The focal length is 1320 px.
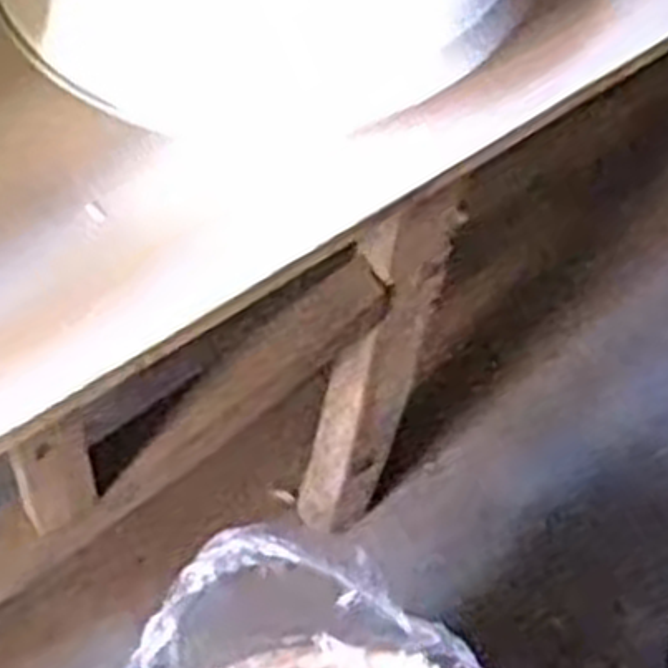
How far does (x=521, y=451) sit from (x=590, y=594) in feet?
0.367

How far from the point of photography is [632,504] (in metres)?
0.991

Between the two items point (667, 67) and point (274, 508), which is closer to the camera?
point (274, 508)

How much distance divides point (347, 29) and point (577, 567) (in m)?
0.608

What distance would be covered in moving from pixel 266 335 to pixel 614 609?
0.435 meters

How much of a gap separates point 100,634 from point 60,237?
21.50 inches

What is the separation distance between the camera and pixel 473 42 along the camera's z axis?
451 mm

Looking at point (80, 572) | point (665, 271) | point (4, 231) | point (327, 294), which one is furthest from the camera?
point (665, 271)

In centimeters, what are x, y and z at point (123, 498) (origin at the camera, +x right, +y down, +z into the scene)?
(-9.8, 7.6, 61.3)

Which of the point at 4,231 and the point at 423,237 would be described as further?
the point at 423,237

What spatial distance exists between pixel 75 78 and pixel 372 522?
55.2 cm

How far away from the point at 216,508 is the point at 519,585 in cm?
22.3

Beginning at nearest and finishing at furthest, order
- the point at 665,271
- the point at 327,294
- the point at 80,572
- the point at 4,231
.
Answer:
1. the point at 4,231
2. the point at 327,294
3. the point at 80,572
4. the point at 665,271

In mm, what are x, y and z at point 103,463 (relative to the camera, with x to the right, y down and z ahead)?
(-105, 59, 598)

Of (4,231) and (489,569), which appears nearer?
(4,231)

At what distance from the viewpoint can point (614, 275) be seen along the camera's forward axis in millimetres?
1043

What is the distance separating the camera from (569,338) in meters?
1.015

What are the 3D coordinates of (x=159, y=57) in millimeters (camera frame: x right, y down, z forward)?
(-59, -95, 448)

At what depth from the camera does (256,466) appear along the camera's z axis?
3.162 feet

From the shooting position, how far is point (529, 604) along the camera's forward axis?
951 mm

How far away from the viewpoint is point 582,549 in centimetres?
97.1

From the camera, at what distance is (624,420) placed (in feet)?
3.302

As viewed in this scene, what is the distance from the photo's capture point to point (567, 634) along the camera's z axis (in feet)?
3.103
